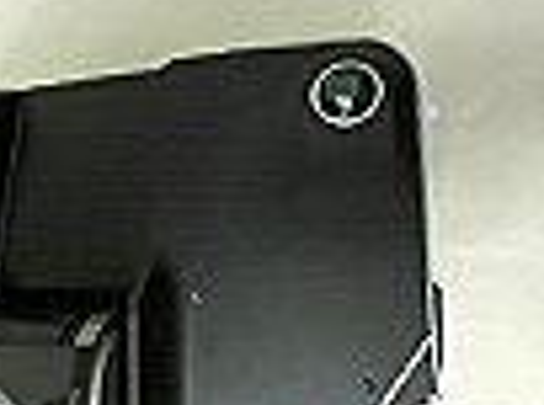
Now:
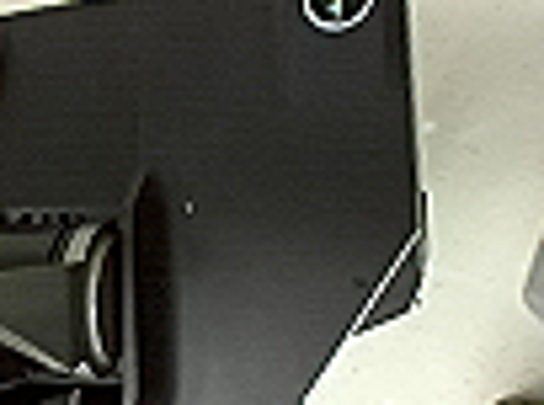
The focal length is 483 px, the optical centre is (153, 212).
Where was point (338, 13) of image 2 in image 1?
[348, 109]
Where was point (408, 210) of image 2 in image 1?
[420, 313]
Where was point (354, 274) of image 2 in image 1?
[365, 375]
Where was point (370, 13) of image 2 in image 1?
[381, 108]
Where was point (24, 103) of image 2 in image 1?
[42, 179]
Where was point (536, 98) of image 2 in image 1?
out of view
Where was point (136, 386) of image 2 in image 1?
out of view
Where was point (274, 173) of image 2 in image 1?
[282, 267]
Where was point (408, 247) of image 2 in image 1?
[419, 354]
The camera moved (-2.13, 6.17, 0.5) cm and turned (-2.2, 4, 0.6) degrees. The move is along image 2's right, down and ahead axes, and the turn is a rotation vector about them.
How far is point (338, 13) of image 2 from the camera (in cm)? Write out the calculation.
Match in image 1: (348, 109)
Lens distortion: small
Without the rotation = (348, 109) rotated by (2.2, -4, -0.6) degrees = (310, 90)
Disparity in y = 90 - 13 = 77 px
Pixels from centre = 90 - 212 = -122 px
Depth = (focal length * move down - pixels from centre * move ahead) / disparity = (483 * 6.17 - (-122) * 0.5) / 77 = (2980.11 - (-61)) / 77 = 3041.11 / 77 = 39.5 cm
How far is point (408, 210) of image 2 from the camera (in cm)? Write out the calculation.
Match in image 1: (420, 313)
Lens distortion: small
Without the rotation = (420, 313) rotated by (2.2, -4, -0.6) degrees = (377, 288)
Disparity in y = 288 - 210 = 78 px
Pixels from centre = 288 - 212 = 76 px
Depth = (focal length * move down - pixels from centre * move ahead) / disparity = (483 * 6.17 - 76 * 0.5) / 78 = (2980.11 - 38) / 78 = 2942.11 / 78 = 37.7 cm
